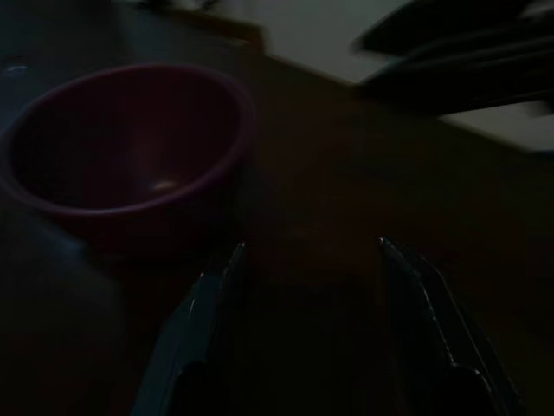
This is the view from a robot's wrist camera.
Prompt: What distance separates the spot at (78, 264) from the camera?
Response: 16.6 centimetres

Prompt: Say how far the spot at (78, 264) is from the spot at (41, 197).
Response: 4.8 centimetres

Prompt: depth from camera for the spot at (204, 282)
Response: 8.0 centimetres

